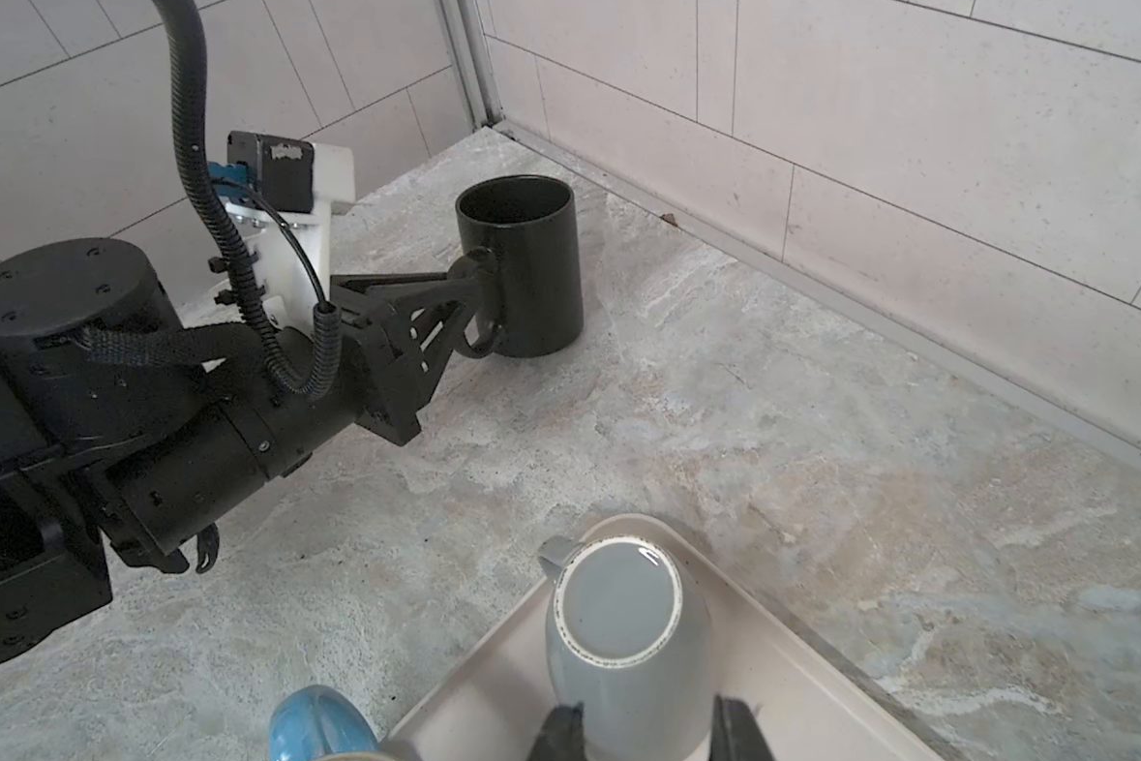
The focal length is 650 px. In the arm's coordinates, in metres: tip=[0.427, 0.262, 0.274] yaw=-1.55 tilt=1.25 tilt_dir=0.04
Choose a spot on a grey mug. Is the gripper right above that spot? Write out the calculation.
Grey mug: pixel (624, 650)
Spot straight below the gripper: below the picture
Offset right in the picture ~ -0.015 m
Offset up in the picture ~ 0.074 m
Picture right, in the arm's axes = (cos(yaw), sin(yaw)) = (cos(-1.55), sin(-1.55)) = (0.021, -1.000)
Picture up, in the arm's axes = (-sin(yaw), cos(yaw)) = (1.000, 0.021)
Move = offset right * picture right + offset up * picture up = -0.015 * (0.021, -1.000) + 0.074 * (1.000, 0.021) = (0.074, 0.017) m
Goal = tip + move = (0.427, 0.262) + (0.074, 0.017) = (0.501, 0.279) m
Length of the move = sqrt(0.074**2 + 0.017**2) = 0.076 m
Lined up (within 0.02 m)? 0.076 >= 0.02, so no
